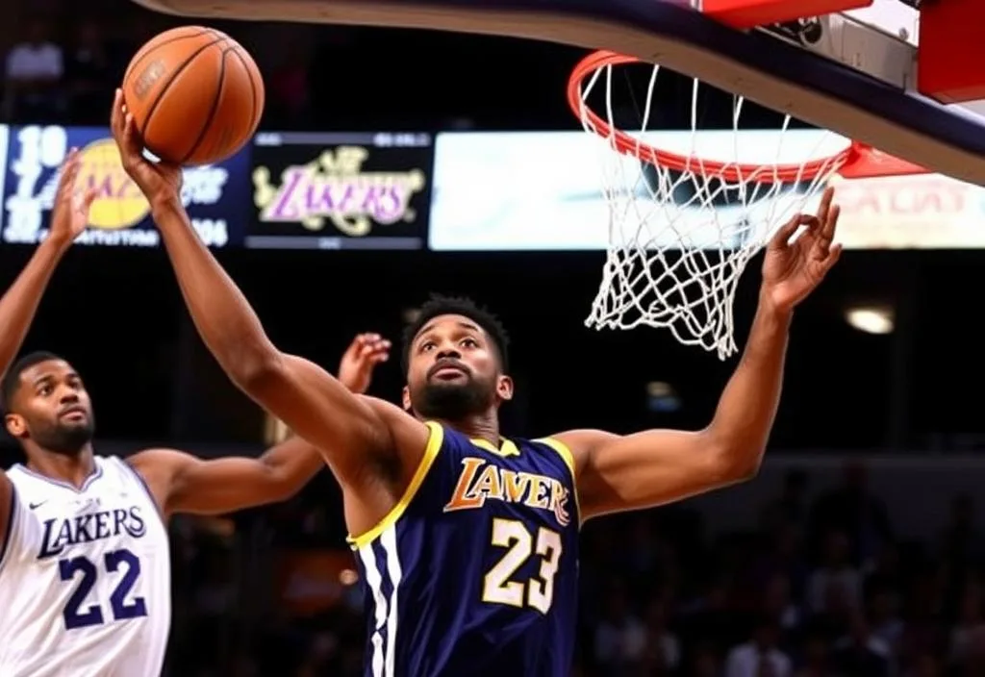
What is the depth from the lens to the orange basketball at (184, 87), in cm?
603.1
